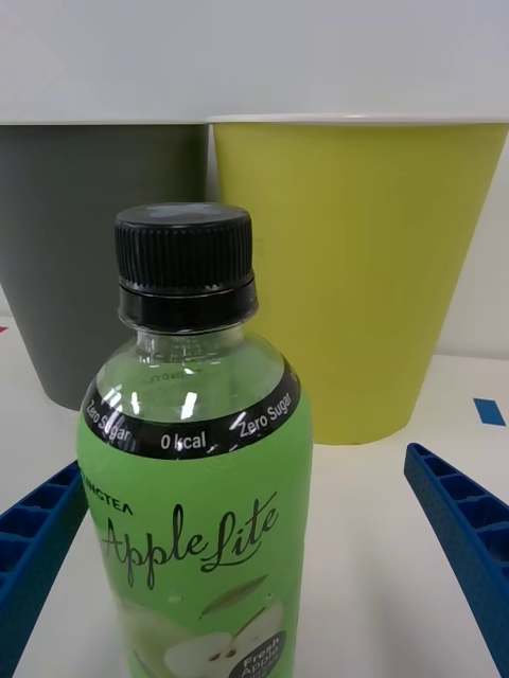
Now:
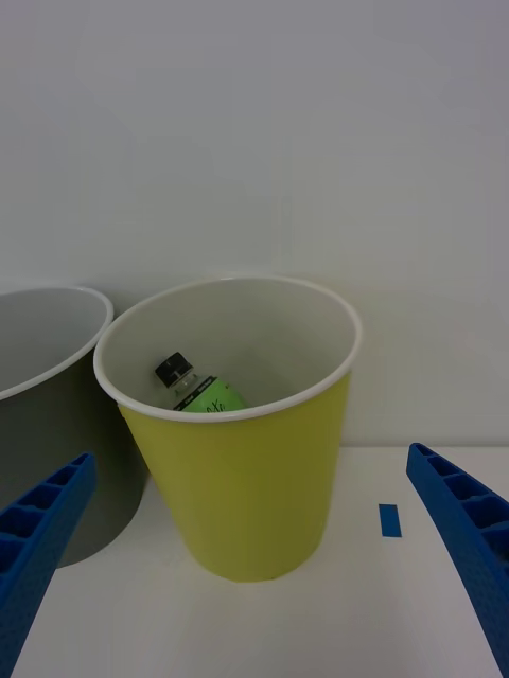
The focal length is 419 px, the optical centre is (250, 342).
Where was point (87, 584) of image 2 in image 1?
hidden
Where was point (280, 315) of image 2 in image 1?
hidden
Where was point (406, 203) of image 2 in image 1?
out of view
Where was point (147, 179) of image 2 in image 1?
[273, 4]
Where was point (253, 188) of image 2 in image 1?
[386, 19]
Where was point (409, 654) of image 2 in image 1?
out of view
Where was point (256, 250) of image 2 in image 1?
[374, 99]
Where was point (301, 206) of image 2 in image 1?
[436, 43]
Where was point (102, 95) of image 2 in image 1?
out of view
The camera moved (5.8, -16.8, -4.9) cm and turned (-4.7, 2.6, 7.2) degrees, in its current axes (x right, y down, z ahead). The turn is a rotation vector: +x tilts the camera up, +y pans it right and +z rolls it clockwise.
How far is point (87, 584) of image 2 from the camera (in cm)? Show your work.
Match in image 1: hidden, so can't triangulate
Depth ≈ 38.7 cm
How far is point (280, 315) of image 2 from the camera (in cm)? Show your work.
Match in image 1: hidden, so can't triangulate
Depth ≈ 40.1 cm
